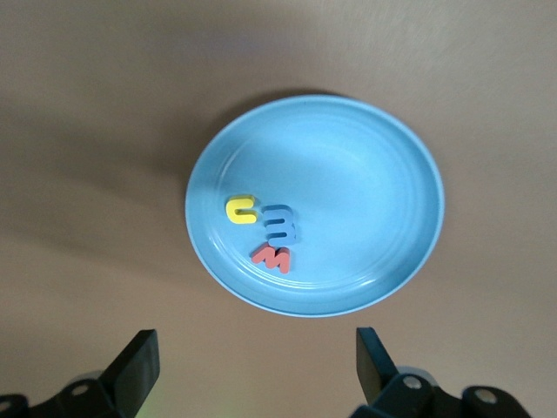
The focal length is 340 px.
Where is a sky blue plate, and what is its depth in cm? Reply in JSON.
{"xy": [365, 174], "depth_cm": 26.0}
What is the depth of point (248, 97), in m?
0.24
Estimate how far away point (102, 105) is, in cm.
24.9
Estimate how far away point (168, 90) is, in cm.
24.1
